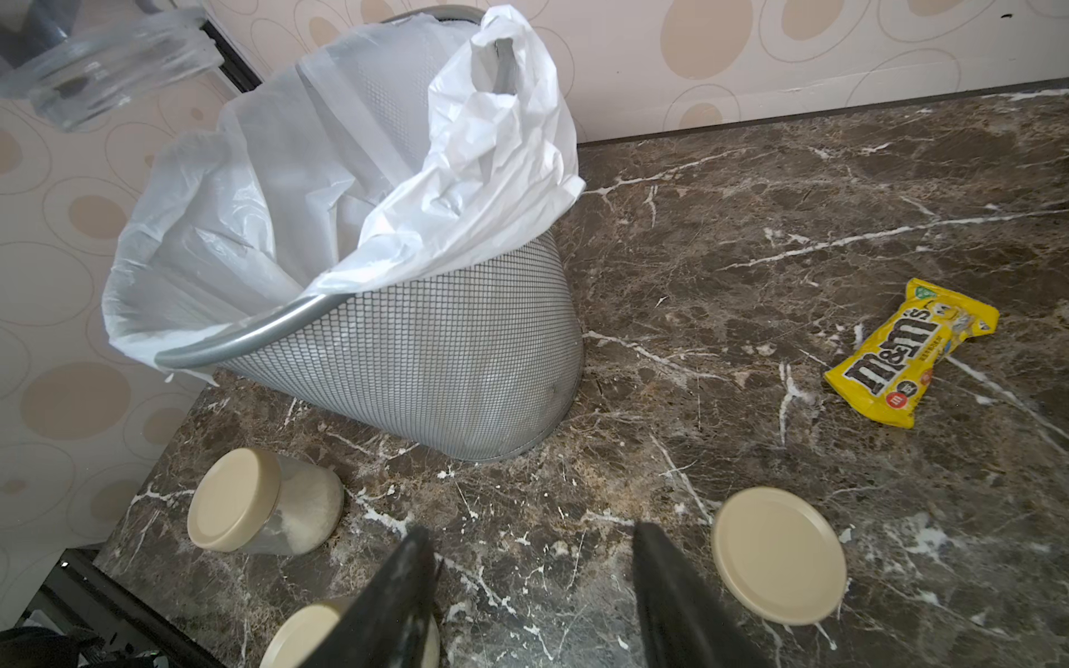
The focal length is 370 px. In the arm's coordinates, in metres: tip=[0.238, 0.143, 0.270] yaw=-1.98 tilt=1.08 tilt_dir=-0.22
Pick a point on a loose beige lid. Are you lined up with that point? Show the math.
Loose beige lid: pixel (778, 555)
Where the gripper would land if lowered vertically: (643, 582)
Offset right in the picture ≈ 0.098 m
Offset up in the picture ≈ 0.015 m
Picture right, in the arm's axes = (cos(yaw), sin(yaw)) = (cos(-1.98), sin(-1.98)) = (-0.398, -0.917)
Picture up, in the arm's axes = (-sin(yaw), cos(yaw)) = (0.917, -0.398)
Move = offset right × picture right + offset up × picture up = 0.098 × (-0.398, -0.917) + 0.015 × (0.917, -0.398) = (-0.025, -0.096) m
New position = tip + move = (0.238, 0.143) + (-0.025, -0.096) = (0.213, 0.047) m
Length of the move = √((-0.025)² + (-0.096)²) = 0.099 m
Lined up (within 0.02 m)? 0.099 ≥ 0.02, so no
